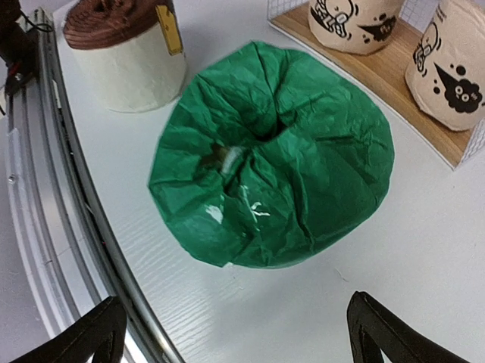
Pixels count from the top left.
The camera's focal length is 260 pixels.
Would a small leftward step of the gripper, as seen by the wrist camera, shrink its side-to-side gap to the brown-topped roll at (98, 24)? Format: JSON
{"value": "yes"}

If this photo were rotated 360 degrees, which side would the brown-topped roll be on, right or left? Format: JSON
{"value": "left"}

